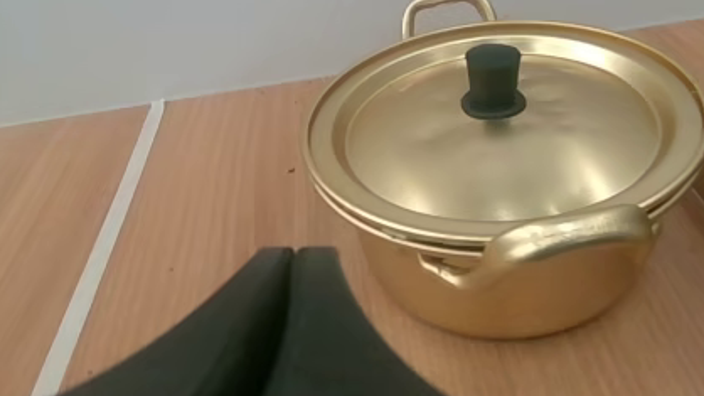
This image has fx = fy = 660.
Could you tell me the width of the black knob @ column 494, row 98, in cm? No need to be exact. Best guess: 2 cm.
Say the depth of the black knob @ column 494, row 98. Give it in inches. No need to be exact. Maybe 11 in.
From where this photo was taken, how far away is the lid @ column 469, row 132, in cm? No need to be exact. Looks like 27 cm.
